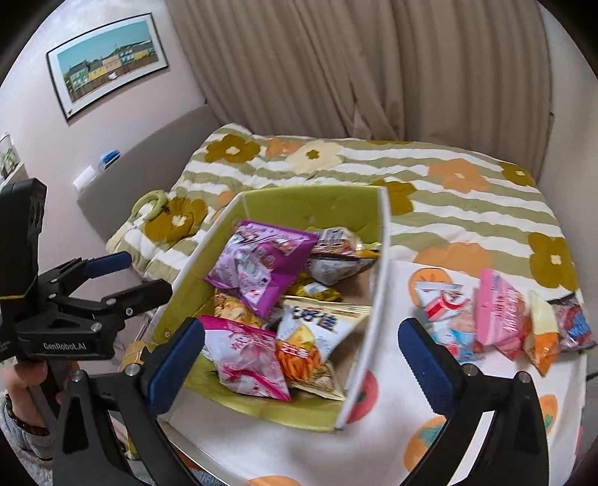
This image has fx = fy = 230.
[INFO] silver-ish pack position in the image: (x=336, y=254)
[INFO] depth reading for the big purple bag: 26.3 centimetres
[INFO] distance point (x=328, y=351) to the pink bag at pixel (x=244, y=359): 8.8 centimetres
